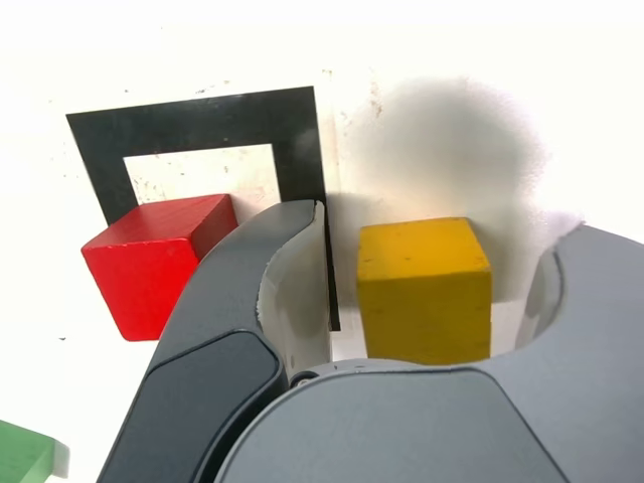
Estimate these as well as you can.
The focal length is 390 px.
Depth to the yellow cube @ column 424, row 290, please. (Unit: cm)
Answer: 12.0 cm from the camera.
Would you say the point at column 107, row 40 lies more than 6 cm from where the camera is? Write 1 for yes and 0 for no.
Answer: 1
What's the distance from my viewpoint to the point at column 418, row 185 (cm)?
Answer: Somewhere near 14.5 cm.
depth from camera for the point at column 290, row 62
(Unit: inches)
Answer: 5.2 in from the camera.
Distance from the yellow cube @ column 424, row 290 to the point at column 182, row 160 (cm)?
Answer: My estimate is 10.3 cm.
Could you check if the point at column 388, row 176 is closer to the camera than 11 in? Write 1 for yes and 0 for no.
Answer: 1
